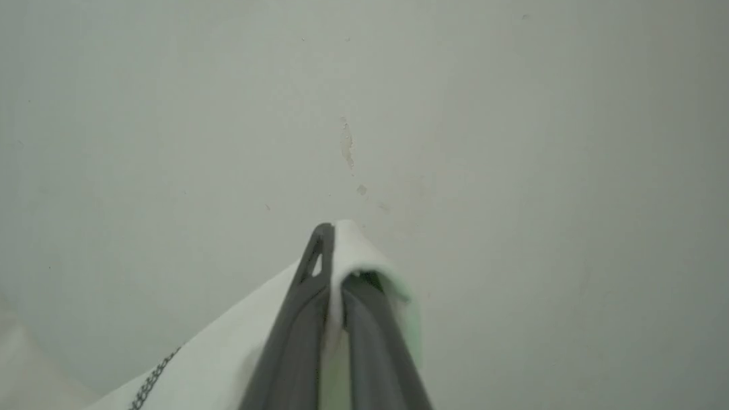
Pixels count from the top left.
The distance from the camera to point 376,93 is 17.1 in.
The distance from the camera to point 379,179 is 20.8 in.
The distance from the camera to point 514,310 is 19.2 in.
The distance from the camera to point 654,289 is 17.2 in.
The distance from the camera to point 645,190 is 16.2 in.
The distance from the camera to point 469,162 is 19.4 in.
